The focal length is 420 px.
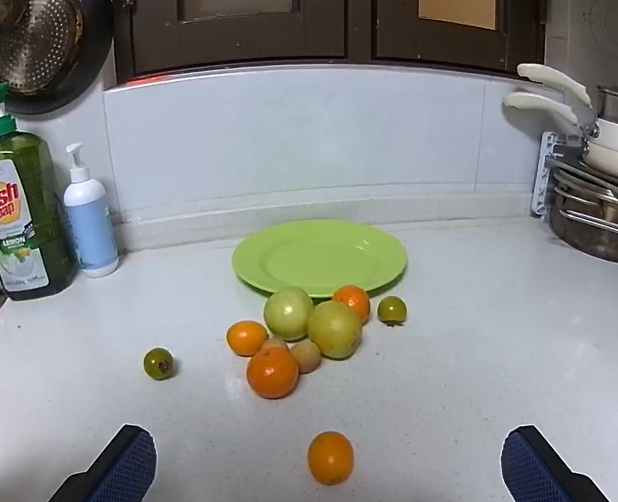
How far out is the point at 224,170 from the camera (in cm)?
61.8

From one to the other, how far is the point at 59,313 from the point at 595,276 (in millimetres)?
745

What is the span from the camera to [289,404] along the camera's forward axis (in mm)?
329

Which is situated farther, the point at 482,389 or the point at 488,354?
the point at 488,354

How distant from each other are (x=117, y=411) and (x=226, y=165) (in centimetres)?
40.0

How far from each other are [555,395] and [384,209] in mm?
420

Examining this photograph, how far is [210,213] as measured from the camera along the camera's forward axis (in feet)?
2.060

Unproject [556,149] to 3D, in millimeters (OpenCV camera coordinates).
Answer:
(440, -196, 652)

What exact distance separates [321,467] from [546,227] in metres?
0.644

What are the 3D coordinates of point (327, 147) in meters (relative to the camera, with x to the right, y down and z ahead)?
(0.027, -0.159, 0.634)

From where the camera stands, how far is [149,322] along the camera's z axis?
0.443 metres

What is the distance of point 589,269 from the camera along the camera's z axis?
1.760 ft

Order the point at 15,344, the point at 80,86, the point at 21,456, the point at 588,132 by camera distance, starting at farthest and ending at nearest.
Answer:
1. the point at 588,132
2. the point at 80,86
3. the point at 15,344
4. the point at 21,456

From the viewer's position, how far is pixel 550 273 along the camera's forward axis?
1.728 feet

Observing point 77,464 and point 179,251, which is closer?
point 77,464

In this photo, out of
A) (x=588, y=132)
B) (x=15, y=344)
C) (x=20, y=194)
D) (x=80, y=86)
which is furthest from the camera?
(x=588, y=132)

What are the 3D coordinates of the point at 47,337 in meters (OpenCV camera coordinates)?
(-0.309, 0.091, 0.420)

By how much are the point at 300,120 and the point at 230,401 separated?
1.394 feet

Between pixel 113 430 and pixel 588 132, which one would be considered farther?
pixel 588 132

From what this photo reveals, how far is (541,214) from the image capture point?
2.330 feet

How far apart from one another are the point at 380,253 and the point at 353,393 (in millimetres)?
251

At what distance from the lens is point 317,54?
63.3 centimetres

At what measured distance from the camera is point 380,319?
427mm
